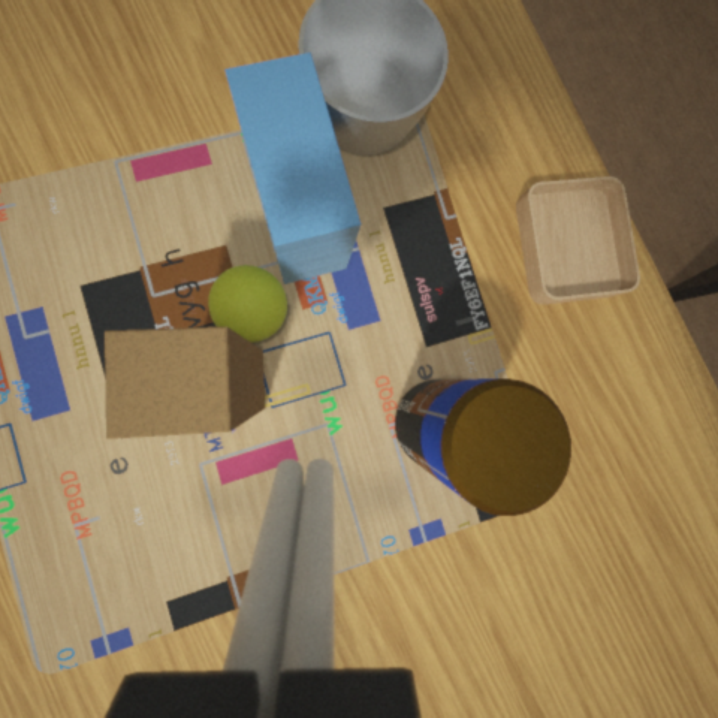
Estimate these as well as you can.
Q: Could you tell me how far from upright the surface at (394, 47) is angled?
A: 13 degrees
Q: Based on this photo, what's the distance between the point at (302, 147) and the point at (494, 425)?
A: 7.7 inches
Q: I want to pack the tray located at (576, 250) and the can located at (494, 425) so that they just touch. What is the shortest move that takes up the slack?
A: 4.0 inches
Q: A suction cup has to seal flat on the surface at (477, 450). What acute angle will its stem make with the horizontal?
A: 90 degrees
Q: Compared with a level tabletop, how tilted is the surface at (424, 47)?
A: 81 degrees
